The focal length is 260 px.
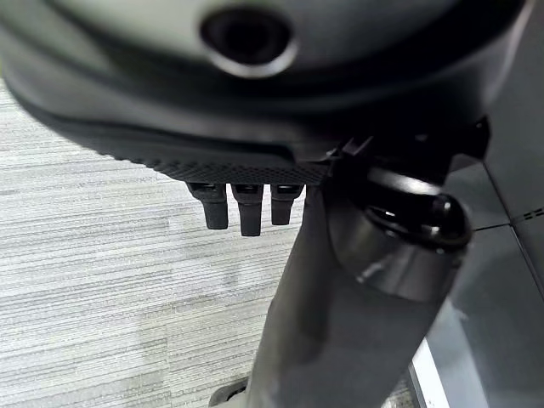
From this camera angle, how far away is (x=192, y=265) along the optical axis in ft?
1.659

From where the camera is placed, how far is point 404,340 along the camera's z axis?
7.2cm

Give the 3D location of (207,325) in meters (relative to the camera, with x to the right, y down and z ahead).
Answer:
(-0.143, 0.209, 0.481)

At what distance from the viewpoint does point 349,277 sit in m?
0.067

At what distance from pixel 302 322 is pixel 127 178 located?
56.8 centimetres

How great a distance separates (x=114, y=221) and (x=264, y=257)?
304mm

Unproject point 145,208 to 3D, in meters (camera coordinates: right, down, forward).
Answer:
(-0.281, -0.011, 0.522)

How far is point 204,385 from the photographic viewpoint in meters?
0.456

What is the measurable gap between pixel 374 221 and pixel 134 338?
54.1 centimetres

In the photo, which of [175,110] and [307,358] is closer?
[175,110]

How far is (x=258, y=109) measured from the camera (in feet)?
0.202

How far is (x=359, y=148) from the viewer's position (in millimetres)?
69

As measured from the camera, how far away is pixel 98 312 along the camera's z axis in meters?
0.464

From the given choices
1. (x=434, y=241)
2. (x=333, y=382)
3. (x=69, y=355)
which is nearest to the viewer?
(x=434, y=241)

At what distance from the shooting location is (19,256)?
1.534ft

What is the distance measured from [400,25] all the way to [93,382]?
0.613m

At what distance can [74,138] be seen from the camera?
0.221 feet

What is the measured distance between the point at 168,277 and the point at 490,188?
2.309 feet

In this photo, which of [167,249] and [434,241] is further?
[167,249]

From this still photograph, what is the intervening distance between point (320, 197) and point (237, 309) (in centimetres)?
47.1

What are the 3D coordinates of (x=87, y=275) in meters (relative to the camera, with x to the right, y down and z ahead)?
(-0.364, 0.115, 0.477)

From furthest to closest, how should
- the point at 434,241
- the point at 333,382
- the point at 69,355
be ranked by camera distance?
the point at 69,355 > the point at 333,382 > the point at 434,241

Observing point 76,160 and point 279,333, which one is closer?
point 279,333
